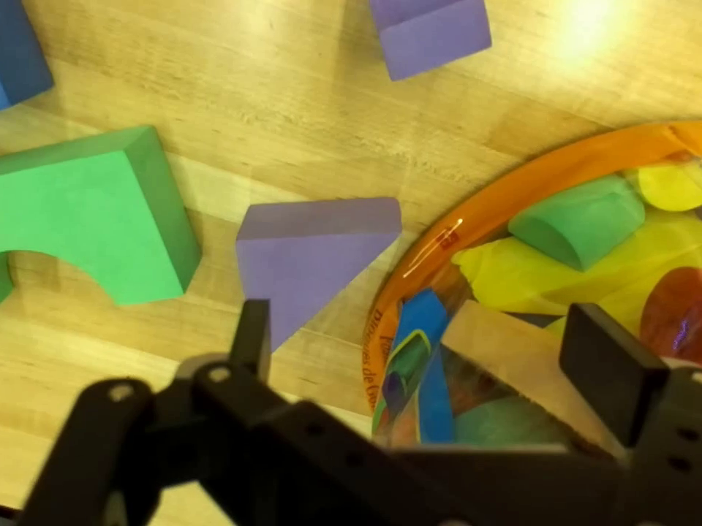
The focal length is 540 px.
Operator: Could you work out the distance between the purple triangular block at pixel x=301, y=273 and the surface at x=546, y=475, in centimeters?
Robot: 17 centimeters
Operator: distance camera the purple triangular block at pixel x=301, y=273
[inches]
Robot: 10 inches
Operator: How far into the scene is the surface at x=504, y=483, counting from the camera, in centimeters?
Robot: 9 centimeters
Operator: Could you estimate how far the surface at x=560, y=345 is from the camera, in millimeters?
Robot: 182 millimeters
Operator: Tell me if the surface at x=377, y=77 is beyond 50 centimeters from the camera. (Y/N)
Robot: N
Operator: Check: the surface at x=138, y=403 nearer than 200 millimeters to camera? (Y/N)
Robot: Y
